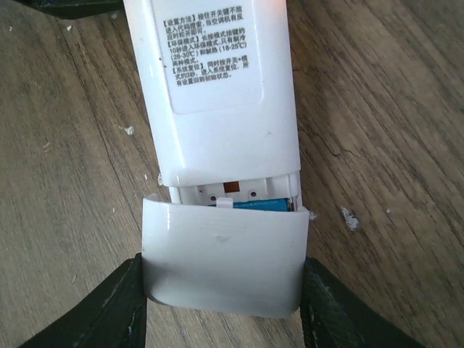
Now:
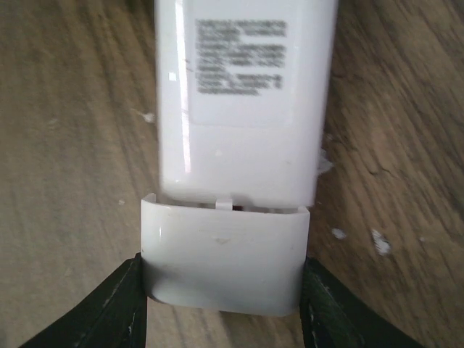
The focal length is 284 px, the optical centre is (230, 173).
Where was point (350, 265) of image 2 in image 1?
[324, 243]
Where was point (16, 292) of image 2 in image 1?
[30, 302]
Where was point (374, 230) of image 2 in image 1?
[343, 208]
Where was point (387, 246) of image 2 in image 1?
[357, 222]
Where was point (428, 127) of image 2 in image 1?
[382, 106]
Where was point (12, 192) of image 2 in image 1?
[18, 213]
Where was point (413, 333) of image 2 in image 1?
[389, 299]
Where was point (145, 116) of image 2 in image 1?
[126, 129]
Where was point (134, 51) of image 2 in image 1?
[111, 73]
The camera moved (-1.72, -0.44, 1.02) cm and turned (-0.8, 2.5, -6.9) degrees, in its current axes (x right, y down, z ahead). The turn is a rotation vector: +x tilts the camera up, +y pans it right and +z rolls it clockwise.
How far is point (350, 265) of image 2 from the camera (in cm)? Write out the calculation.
In image 1: (324, 243)
Lens distortion: small
With the camera's turn undone = (324, 243) rotated by (0.8, -2.5, 6.9) degrees = (302, 248)
Disparity in x = 302 − 350 = -48 px
Pixels from centre = 302 − 230 = 72 px
Depth = (focal length × move right − pixels from centre × move ahead) ÷ disparity = (284 × (-1.72) − 72 × 1.02) ÷ (-48) = (-488.48 − 73.44) ÷ (-48) = -561.92 ÷ (-48) = 11.7 cm
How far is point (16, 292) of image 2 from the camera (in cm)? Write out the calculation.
In image 1: (30, 302)
Lens distortion: small
With the camera's turn undone = (30, 302) rotated by (0.8, -2.5, 6.9) degrees = (-2, 275)
Disparity in x = -2 − 16 = -18 px
Pixels from centre = -2 − 230 = -232 px
Depth = (focal length × move right − pixels from centre × move ahead) ÷ disparity = (284 × (-1.72) − (-232) × 1.02) ÷ (-18) = (-488.48 − (-236.64)) ÷ (-18) = -251.84 ÷ (-18) = 14.0 cm
